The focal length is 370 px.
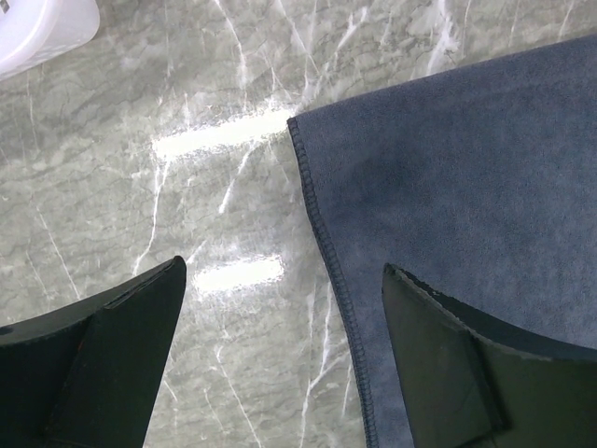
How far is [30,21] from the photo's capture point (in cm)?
12.3

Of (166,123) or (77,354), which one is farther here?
(166,123)

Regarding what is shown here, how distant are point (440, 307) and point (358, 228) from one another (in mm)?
151

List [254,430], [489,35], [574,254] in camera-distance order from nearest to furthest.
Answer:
[489,35] → [574,254] → [254,430]

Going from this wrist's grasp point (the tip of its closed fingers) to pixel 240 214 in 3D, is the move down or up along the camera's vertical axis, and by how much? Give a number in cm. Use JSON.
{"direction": "up", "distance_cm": 2.6}

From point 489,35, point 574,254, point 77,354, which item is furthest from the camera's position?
point 574,254

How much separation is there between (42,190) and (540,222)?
337 mm

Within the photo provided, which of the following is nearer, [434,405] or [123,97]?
[434,405]

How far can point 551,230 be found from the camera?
0.796 feet

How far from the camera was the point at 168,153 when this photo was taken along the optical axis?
0.237 meters

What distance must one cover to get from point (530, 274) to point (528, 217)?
0.042 metres

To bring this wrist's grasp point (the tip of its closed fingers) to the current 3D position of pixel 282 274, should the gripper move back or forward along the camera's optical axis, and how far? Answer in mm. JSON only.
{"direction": "forward", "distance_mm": 107}

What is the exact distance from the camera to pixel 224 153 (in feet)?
0.775

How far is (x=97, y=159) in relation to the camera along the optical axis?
0.785 ft

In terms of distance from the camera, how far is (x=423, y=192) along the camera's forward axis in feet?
0.782

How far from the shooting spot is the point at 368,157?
0.761 feet

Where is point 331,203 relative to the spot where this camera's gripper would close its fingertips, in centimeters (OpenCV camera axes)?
(2.9, -3.2, 9.3)

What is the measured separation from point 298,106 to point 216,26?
0.222 feet

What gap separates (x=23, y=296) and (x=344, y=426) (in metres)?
0.263

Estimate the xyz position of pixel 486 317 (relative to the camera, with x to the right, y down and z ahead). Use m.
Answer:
(0.047, 0.022, 0.089)

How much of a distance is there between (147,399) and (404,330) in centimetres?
8.5

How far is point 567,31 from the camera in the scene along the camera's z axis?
0.698 ft

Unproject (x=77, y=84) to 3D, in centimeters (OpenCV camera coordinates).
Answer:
(-13.8, -9.0, 22.8)

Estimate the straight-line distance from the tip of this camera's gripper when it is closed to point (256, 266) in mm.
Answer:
109

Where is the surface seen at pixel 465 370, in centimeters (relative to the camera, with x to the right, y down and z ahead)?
(3.5, 3.0, 7.6)

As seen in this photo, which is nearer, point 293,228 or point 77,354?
point 77,354

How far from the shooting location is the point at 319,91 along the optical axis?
0.225m
